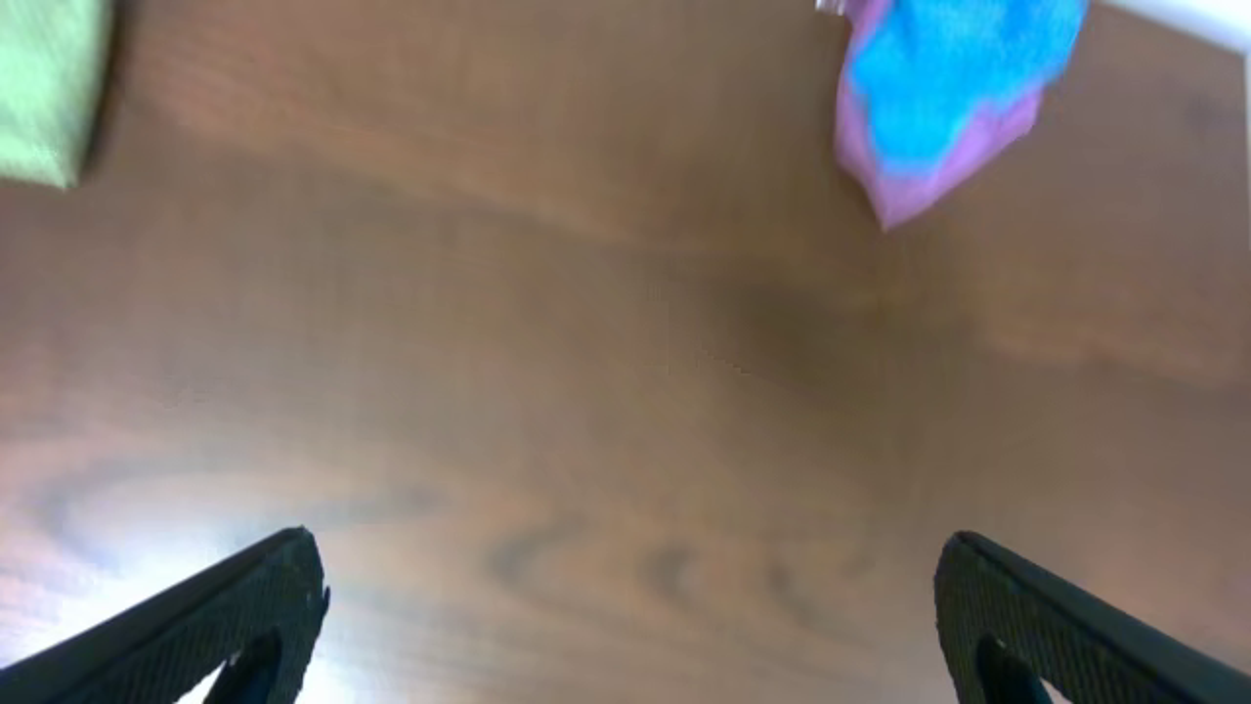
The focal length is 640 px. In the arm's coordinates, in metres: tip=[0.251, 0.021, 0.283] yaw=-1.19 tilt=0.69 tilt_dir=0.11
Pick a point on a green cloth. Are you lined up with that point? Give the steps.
Green cloth: at (32, 45)
Spot straight below the gripper: (514, 521)
Gap right in the image ≈ -0.269 m
Gap up in the image ≈ 0.248 m
Image right, in the arm's axes = (cos(yaw), sin(yaw)) = (cos(-1.19), sin(-1.19)) = (0.372, -0.928)
Image up, in the arm's axes = (-sin(yaw), cos(yaw)) = (0.928, 0.372)
Move = gap right × image right + gap up × image up = -0.269 × (0.372, -0.928) + 0.248 × (0.928, 0.372) = (0.130, 0.342) m
Target = tip + move = (0.251, 0.021) + (0.130, 0.342) = (0.381, 0.363) m
Distance to move = √(0.130² + 0.342²) = 0.366 m
Lined up (within 0.02 m)? 0.366 ≥ 0.02, so no
